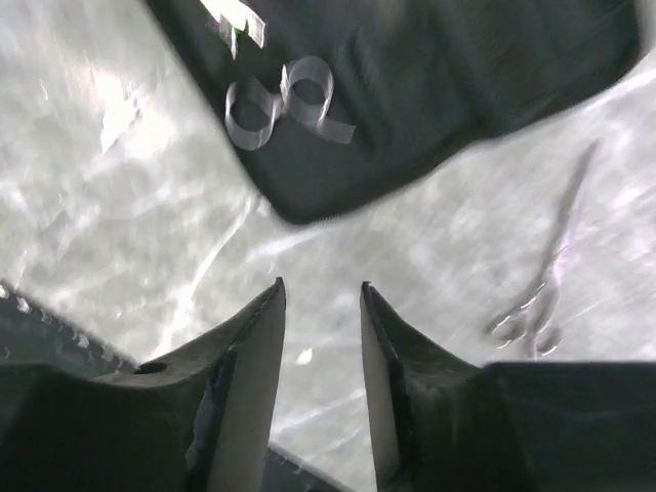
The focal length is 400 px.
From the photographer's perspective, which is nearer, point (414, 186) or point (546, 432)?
point (546, 432)

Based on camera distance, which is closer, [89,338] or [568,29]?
[568,29]

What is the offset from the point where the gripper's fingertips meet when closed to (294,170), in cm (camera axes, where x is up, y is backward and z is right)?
(5.9, -7.4, -1.8)

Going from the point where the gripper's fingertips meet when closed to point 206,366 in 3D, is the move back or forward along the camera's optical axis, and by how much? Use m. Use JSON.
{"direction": "back", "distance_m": 0.075}

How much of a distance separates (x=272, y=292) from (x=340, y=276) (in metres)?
0.124

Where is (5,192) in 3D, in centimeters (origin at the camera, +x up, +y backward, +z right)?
(2.8, -21.2, -17.6)

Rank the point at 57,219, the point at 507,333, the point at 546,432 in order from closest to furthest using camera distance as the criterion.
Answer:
the point at 546,432, the point at 57,219, the point at 507,333

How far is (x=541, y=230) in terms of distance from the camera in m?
0.262

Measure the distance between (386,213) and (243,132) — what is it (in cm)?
9.5

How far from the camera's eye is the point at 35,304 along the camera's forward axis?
235 mm

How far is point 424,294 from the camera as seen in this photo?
26.7 cm

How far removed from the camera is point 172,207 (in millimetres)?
226

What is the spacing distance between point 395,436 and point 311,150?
17.6cm

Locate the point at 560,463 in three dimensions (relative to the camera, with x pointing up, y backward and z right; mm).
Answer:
(-16, -29, 16)

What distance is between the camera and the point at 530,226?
0.260 m

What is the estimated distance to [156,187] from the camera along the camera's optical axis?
0.221 meters

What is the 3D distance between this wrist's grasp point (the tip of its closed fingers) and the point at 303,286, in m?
0.106

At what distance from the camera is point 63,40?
0.192 m

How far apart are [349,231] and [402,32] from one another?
11.1 centimetres

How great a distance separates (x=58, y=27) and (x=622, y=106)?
1.015 feet

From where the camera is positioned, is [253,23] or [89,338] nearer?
[253,23]

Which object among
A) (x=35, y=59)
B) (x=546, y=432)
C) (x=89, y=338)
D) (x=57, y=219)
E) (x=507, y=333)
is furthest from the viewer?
(x=507, y=333)

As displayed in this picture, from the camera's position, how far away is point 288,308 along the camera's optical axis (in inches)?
10.14

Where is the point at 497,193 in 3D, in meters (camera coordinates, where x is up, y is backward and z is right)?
(0.031, -0.249, 0.100)

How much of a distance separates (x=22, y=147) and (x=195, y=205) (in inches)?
3.54

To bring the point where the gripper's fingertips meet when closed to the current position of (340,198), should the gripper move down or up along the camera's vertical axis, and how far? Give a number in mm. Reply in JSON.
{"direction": "up", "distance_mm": 45}

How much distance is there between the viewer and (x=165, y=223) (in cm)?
22.9
